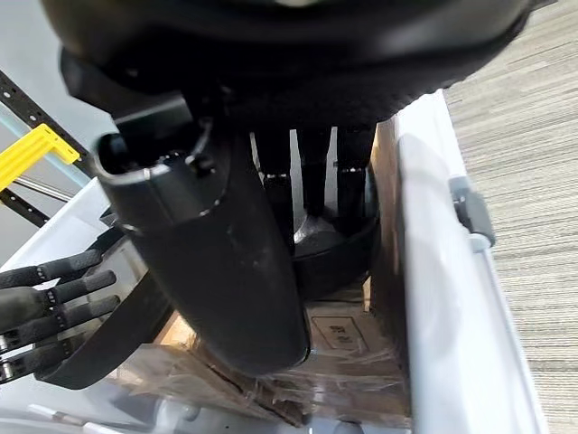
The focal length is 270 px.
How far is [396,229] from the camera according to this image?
0.373ft

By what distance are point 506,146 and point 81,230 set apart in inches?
38.03

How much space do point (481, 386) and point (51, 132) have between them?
2.804 ft

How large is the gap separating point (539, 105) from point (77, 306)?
1.096m

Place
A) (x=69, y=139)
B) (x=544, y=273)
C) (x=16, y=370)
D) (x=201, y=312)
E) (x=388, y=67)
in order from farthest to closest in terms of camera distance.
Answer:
(x=69, y=139), (x=544, y=273), (x=16, y=370), (x=201, y=312), (x=388, y=67)

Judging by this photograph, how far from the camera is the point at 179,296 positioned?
0.220 feet

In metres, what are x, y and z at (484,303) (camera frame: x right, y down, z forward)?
(0.061, 0.024, 0.084)

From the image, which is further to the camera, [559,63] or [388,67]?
[559,63]

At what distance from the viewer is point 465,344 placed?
0.076 meters

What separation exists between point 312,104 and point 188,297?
0.053 metres

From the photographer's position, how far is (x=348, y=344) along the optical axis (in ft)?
0.558

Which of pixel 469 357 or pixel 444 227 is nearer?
pixel 469 357

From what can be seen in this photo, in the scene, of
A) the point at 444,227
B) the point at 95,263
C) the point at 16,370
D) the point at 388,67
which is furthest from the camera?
the point at 95,263

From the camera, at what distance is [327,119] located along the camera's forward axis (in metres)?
0.066

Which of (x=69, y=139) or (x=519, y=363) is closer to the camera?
(x=519, y=363)

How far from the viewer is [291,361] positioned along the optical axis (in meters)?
0.092

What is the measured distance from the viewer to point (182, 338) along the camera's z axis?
0.739ft

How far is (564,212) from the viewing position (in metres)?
0.542

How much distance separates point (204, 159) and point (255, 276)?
3.0cm

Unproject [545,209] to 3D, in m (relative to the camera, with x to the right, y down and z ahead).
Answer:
(0.537, -0.033, 0.563)

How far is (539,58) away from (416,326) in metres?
1.233

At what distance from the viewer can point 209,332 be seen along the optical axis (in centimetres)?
7.7

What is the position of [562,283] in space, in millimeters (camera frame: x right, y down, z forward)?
(478, 101, 469)
